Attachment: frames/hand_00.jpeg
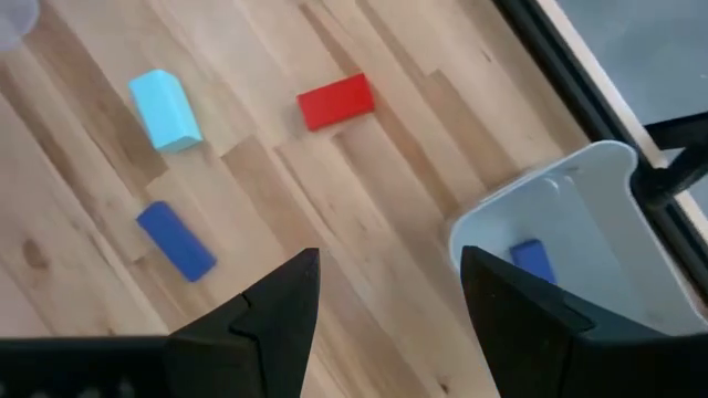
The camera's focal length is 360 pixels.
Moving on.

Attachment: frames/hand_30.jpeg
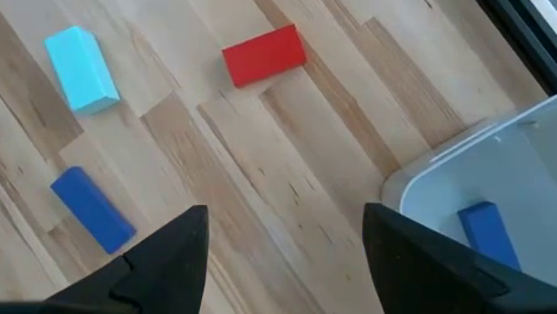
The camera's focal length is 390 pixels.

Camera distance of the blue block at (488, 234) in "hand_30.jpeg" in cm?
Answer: approx. 31.1 centimeters
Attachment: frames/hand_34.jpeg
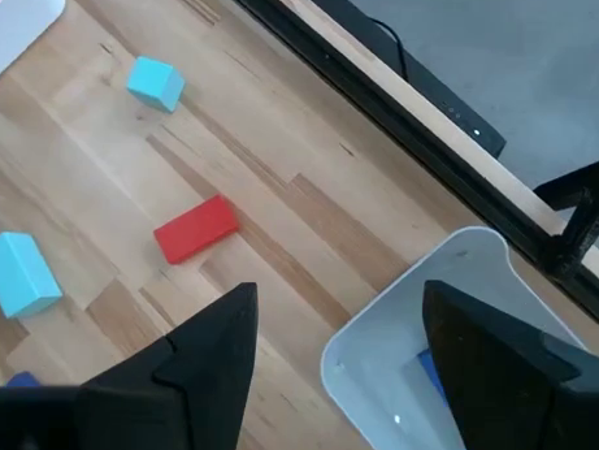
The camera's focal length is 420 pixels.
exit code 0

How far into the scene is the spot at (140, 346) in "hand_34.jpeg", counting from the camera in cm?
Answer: approx. 34.2 centimeters
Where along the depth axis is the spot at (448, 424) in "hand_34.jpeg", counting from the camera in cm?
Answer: approx. 31.8 centimeters
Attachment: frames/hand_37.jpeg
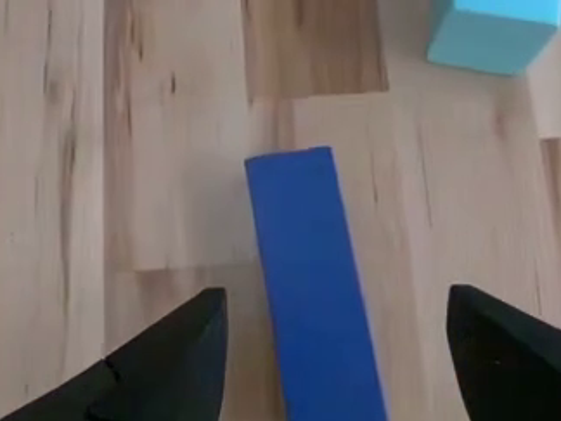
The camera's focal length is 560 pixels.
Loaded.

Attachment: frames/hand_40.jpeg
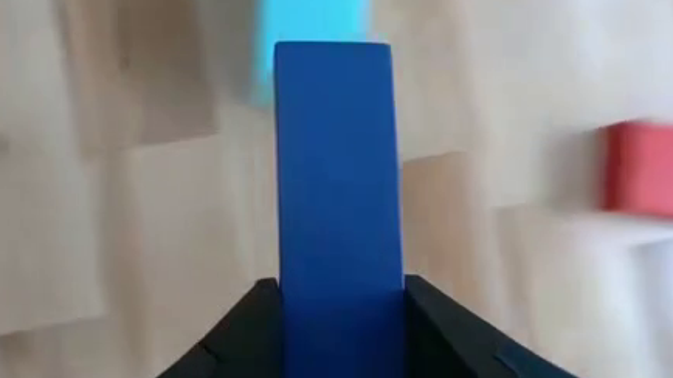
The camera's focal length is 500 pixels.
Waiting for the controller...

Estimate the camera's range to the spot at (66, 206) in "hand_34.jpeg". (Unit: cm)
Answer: approx. 36.1 centimeters
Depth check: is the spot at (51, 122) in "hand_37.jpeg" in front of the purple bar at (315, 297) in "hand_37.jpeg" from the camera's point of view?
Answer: no
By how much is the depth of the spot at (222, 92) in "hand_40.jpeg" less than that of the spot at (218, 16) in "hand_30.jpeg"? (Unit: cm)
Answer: 15.8 centimeters
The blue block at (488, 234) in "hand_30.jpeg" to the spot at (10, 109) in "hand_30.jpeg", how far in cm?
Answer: approx. 40.5 centimeters
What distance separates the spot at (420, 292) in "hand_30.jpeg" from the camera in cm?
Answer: approx. 7.8 centimeters
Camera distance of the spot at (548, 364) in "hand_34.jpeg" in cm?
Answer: approx. 6.3 centimeters
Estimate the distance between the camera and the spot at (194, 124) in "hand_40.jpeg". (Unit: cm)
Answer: approx. 16.2 centimeters
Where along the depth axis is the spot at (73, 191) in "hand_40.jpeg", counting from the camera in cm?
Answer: approx. 15.1 centimeters
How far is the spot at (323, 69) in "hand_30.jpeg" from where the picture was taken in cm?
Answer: approx. 32.5 centimeters
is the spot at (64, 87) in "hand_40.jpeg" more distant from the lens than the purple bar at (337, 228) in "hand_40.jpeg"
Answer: yes
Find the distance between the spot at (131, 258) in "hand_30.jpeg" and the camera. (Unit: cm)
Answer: approx. 7.2 centimeters
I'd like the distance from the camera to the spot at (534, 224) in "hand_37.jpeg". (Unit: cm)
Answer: approx. 16.6 centimeters
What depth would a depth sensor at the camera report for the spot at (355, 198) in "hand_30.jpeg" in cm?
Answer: approx. 32.7 centimeters
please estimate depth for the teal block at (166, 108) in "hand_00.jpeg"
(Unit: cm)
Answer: approx. 29.4 centimeters
